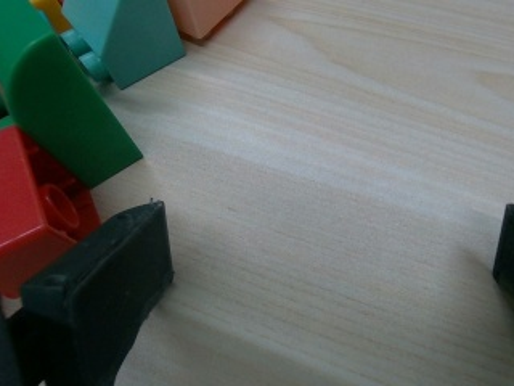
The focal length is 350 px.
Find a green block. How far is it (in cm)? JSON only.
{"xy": [50, 103], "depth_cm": 8.4}
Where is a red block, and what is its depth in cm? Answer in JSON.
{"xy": [10, 213], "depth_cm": 7.2}
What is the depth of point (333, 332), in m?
0.09
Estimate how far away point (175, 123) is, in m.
0.12
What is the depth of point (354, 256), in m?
0.10
